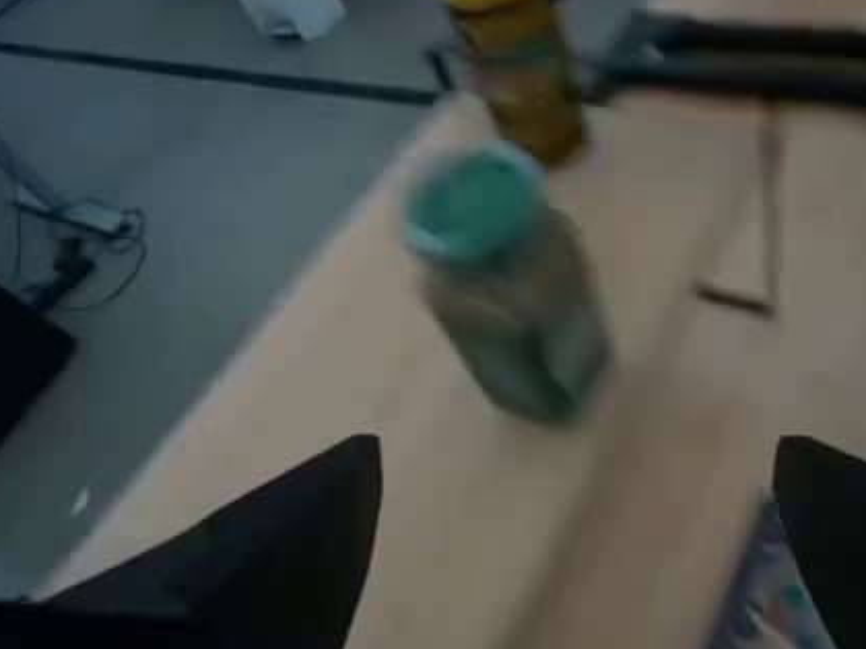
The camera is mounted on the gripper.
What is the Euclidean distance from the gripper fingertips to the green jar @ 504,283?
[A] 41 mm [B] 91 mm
B

